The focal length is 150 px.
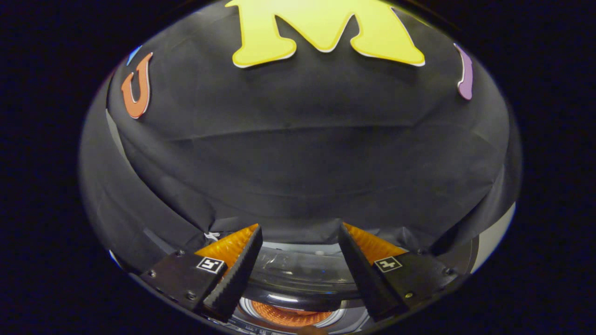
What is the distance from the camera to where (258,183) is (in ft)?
1.503

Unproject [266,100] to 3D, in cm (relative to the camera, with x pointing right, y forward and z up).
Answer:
(-7.1, 26.1, 15.6)

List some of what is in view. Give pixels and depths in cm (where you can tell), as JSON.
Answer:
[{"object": "black cloth booth wall", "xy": [298, 162], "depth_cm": 37.9}, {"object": "washing machine", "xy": [354, 321]}]

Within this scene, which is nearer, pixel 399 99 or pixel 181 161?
pixel 399 99

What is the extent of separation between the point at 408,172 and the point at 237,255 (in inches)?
18.13

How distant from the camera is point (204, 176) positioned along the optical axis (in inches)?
18.56

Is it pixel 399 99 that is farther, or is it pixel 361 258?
pixel 399 99

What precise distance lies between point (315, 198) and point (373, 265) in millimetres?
412

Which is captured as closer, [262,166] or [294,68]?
[294,68]

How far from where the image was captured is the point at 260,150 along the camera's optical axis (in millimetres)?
364

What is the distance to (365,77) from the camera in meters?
0.207

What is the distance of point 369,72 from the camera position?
0.196 m

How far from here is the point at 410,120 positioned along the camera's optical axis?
0.259m

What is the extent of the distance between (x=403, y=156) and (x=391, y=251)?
33.8 centimetres

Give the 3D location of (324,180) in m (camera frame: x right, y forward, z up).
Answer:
(0.062, 0.415, -0.037)

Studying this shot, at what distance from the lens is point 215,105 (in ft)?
0.886

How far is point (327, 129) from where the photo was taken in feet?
0.995

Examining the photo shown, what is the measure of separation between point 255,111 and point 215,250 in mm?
291
